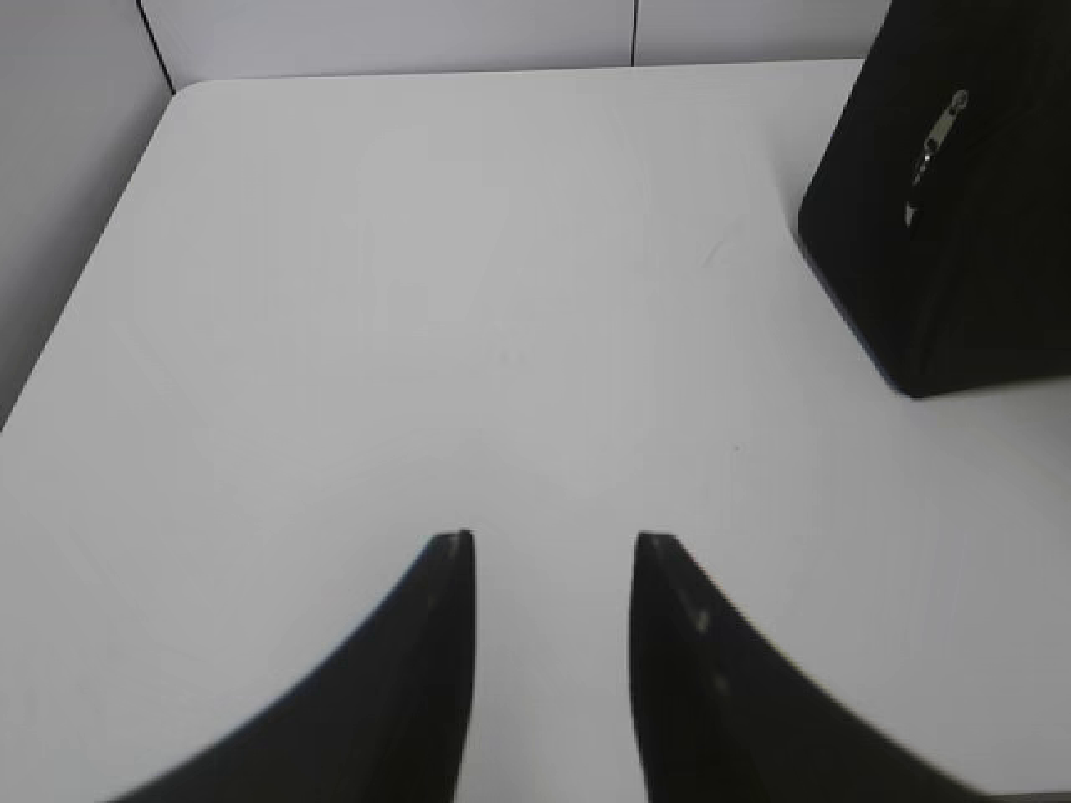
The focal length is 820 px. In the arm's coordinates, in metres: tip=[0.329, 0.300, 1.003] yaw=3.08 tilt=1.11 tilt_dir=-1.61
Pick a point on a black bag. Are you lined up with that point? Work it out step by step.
Black bag: at (934, 216)
Where the gripper would land, going straight down: below the image
Gap right in the image ≈ 0.178 m
Gap up in the image ≈ 0.265 m
Image right, in the arm's axes = (cos(yaw), sin(yaw)) = (cos(3.08), sin(3.08)) = (-0.998, 0.062)
Image up, in the arm's axes = (-sin(yaw), cos(yaw)) = (-0.062, -0.998)
Move = gap right × image right + gap up × image up = 0.178 × (-0.998, 0.062) + 0.265 × (-0.062, -0.998) = (-0.194, -0.253) m
New position = tip + move = (0.329, 0.300) + (-0.194, -0.253) = (0.135, 0.047) m
Length of the move = √((-0.194)² + (-0.253)²) = 0.319 m
Lined up (within 0.02 m)? 0.319 ≥ 0.02, so no
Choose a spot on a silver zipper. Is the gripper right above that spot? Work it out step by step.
Silver zipper: at (961, 99)
Where the gripper would land, going straight down: below the image
Gap right in the image ≈ 0.180 m
Gap up in the image ≈ 0.285 m
Image right, in the arm's axes = (cos(yaw), sin(yaw)) = (cos(3.08), sin(3.08)) = (-0.998, 0.062)
Image up, in the arm's axes = (-sin(yaw), cos(yaw)) = (-0.062, -0.998)
Move = gap right × image right + gap up × image up = 0.180 × (-0.998, 0.062) + 0.285 × (-0.062, -0.998) = (-0.197, -0.273) m
New position = tip + move = (0.329, 0.300) + (-0.197, -0.273) = (0.132, 0.027) m
Length of the move = √((-0.197)² + (-0.273)²) = 0.337 m
Lined up (within 0.02 m)? 0.337 ≥ 0.02, so no
